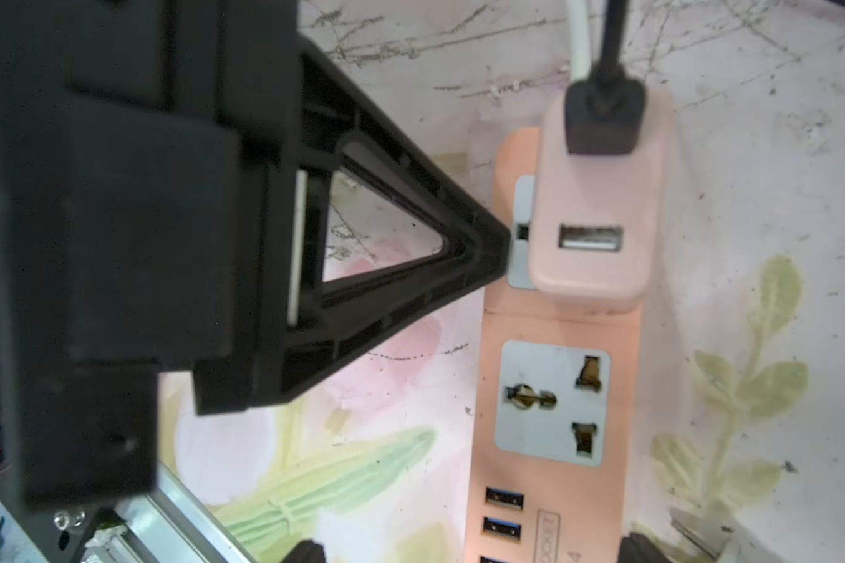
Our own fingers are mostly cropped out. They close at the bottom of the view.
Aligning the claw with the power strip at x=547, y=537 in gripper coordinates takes 2.5 centimetres to the right and 3.0 centimetres down.
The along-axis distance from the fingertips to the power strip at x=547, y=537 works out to 2.9 centimetres.
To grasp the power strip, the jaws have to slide right.
